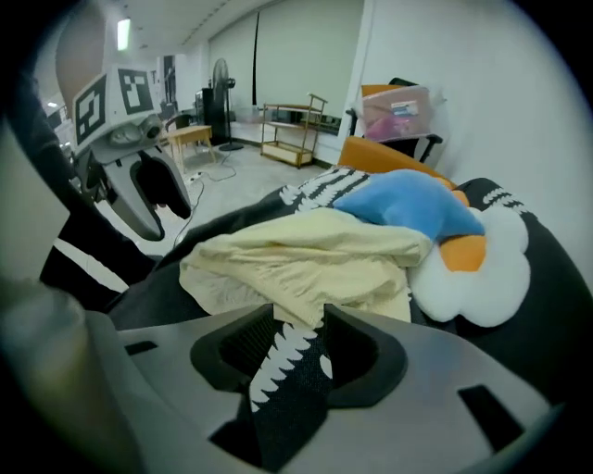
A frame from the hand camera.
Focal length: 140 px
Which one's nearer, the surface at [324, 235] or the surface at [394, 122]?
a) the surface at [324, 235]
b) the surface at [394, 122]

a) the surface at [324, 235]

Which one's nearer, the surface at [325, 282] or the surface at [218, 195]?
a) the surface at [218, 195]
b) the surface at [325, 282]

b) the surface at [325, 282]

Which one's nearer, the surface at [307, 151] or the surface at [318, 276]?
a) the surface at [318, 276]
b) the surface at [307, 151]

a) the surface at [318, 276]

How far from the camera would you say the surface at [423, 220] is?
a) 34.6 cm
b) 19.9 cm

b) 19.9 cm

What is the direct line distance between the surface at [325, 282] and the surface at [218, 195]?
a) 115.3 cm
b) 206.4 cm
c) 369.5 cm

a) 115.3 cm

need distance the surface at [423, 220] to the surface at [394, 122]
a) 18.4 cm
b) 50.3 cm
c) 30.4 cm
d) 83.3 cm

d) 83.3 cm

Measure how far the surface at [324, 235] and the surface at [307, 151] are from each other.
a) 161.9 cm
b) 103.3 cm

a) 161.9 cm

